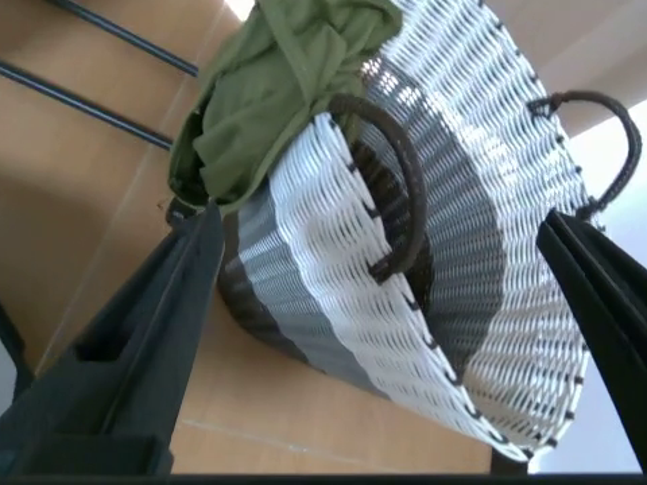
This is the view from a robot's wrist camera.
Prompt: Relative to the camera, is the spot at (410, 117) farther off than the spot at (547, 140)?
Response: yes

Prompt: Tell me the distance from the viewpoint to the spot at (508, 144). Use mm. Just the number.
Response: 522

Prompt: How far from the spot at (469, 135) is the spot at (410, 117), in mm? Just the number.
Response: 88

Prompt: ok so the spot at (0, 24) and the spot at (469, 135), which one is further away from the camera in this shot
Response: spot at (0, 24)

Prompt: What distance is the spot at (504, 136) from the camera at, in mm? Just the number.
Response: 523

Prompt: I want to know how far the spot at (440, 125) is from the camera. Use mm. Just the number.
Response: 583

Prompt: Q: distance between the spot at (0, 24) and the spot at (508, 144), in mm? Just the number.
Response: 742

